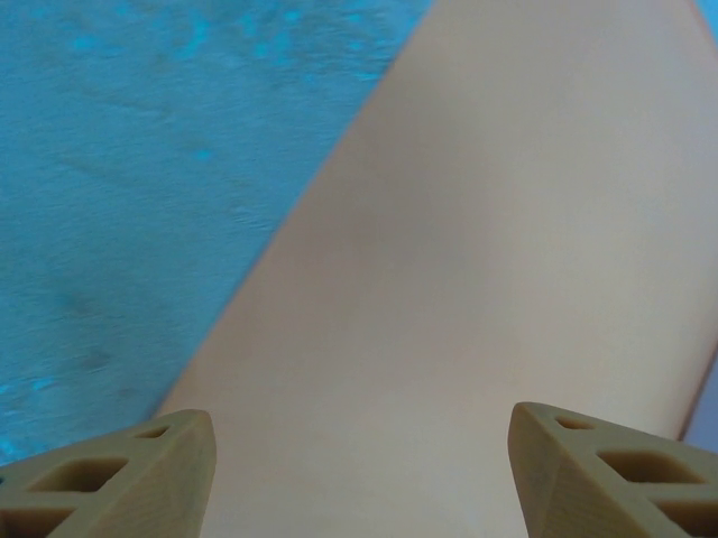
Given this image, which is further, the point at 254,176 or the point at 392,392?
the point at 392,392

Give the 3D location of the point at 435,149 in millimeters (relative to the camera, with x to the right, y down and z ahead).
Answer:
(25, -35, 133)

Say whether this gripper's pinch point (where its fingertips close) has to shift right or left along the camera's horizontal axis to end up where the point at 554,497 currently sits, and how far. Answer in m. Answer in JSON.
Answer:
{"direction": "right", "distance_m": 0.033}

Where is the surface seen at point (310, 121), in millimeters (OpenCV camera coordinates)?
(-12, -38, 115)

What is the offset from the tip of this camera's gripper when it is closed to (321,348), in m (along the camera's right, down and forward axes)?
(-0.010, -0.012, 0.028)

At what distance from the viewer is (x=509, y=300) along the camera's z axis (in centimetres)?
15.1

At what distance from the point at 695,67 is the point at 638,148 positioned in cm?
5.2

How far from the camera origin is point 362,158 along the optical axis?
0.122 metres

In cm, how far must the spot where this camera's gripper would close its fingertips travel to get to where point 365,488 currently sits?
5.0

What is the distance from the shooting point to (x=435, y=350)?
0.139 meters

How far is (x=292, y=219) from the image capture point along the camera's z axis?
11.5cm

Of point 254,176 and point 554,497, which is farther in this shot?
point 254,176

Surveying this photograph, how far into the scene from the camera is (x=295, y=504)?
0.400 feet

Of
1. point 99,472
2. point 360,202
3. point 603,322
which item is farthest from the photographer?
point 603,322

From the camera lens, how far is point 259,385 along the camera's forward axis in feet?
0.376

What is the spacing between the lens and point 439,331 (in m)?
0.139

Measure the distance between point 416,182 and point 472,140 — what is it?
25 mm

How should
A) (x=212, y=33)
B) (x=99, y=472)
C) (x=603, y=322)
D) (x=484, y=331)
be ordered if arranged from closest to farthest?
(x=99, y=472) → (x=212, y=33) → (x=484, y=331) → (x=603, y=322)

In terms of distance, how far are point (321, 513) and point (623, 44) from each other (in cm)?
19.8

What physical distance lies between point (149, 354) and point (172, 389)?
1.0cm

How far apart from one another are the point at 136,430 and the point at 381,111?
99 millimetres

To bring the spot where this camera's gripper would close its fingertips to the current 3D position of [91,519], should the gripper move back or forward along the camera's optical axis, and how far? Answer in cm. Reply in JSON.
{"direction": "back", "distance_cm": 3.8}

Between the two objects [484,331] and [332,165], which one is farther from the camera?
[484,331]

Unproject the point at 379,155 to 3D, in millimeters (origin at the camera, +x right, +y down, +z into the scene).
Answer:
(7, -32, 124)

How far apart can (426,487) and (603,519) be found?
0.297 feet

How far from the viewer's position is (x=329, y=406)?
124 mm

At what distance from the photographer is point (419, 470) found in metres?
0.140
